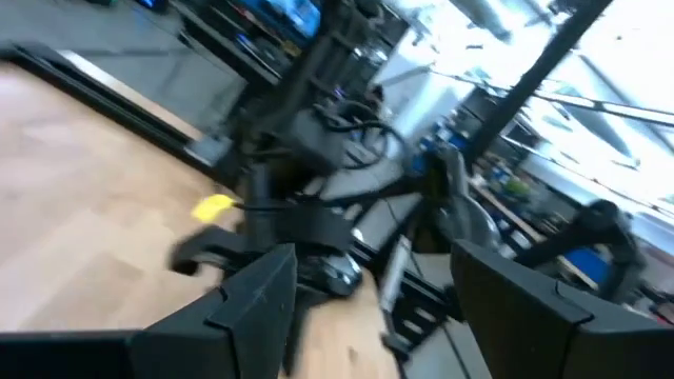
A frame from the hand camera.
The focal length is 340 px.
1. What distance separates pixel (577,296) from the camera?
67 millimeters
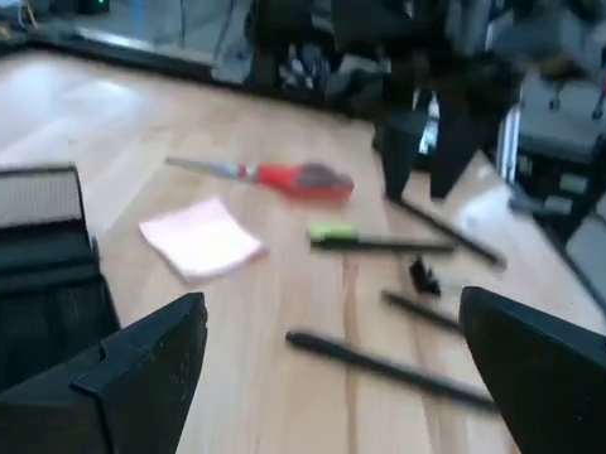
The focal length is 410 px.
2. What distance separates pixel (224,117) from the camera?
548 millimeters
